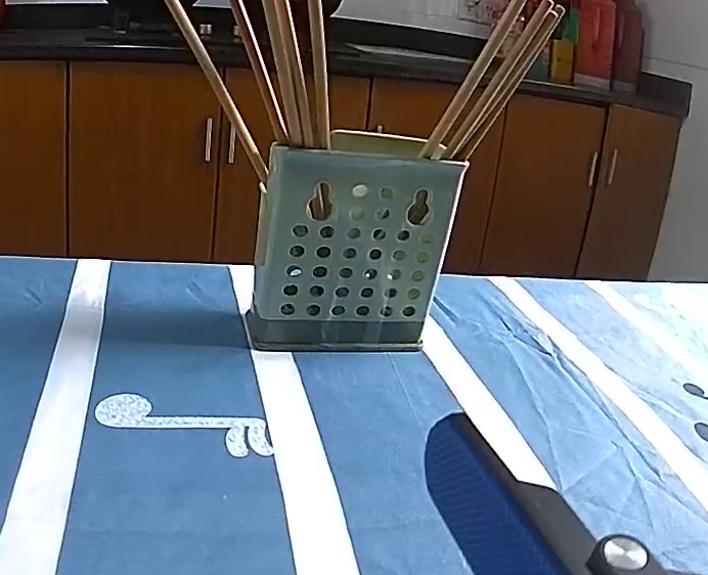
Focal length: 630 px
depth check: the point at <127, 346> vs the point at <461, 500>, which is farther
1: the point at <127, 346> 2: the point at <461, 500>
1
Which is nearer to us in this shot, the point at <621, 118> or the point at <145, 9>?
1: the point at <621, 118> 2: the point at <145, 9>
2
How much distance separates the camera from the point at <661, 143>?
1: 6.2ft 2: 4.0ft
1
